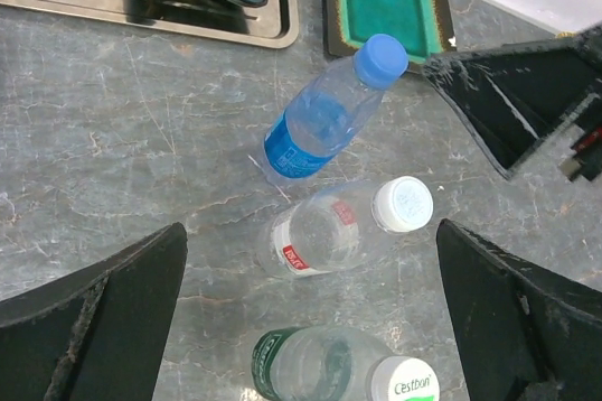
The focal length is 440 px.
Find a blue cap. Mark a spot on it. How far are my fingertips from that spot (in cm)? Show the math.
Where the fingertips would meet: at (311, 233), depth ≈ 14.9 cm
Blue cap: at (381, 59), depth ≈ 28.2 cm
Ahead = object depth - fingertip depth = 28.2 - 14.9 = 13.3 cm
Right of the fingertips ≈ 4.3 cm
Down from the fingertips ≈ -9.5 cm
Straight-line distance = √(ahead² + right² + down²) = √(13.3² + 4.3² + (-9.5)²) = 16.9 cm
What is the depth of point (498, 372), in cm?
10.2
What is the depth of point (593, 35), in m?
0.167
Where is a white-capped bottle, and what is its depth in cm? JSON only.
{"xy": [334, 373], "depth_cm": 25.4}
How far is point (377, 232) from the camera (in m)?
0.270
